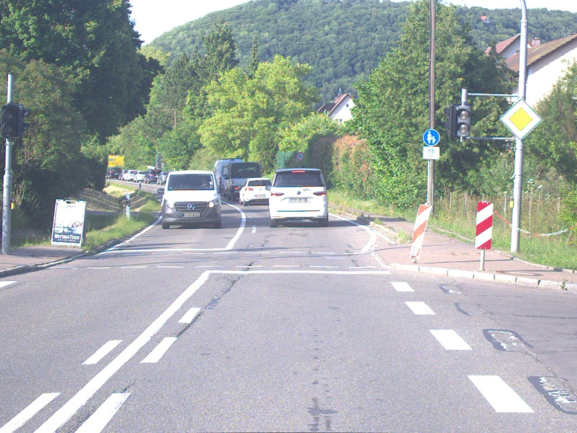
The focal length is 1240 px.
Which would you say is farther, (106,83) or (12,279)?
(106,83)

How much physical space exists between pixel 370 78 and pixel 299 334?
4031 cm

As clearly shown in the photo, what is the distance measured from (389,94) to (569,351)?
127 feet

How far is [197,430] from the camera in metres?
7.60

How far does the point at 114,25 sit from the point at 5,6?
5.86 m

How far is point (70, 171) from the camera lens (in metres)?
42.3

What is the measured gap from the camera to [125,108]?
66.8 meters

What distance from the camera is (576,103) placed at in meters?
45.2

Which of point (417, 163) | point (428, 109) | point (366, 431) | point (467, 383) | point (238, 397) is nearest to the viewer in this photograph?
point (366, 431)

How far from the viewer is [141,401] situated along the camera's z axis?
28.7ft

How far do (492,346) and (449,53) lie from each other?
117ft

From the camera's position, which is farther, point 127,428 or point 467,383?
point 467,383

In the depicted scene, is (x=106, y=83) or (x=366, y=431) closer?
(x=366, y=431)

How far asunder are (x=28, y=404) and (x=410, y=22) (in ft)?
133

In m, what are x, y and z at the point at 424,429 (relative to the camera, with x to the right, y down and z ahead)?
(0.84, 1.30, 7.63)

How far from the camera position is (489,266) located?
2060cm

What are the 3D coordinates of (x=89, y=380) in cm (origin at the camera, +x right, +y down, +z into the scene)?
(-155, 127, 962)

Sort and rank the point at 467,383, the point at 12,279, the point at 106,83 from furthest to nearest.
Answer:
the point at 106,83 → the point at 12,279 → the point at 467,383

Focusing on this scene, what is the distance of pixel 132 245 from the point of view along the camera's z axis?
97.1 ft

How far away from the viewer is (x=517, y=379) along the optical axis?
957 centimetres

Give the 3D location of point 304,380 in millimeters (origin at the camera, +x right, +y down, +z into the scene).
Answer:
(120, 1261, 9549)

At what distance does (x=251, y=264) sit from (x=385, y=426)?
1488 cm

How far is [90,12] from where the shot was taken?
67.2 meters
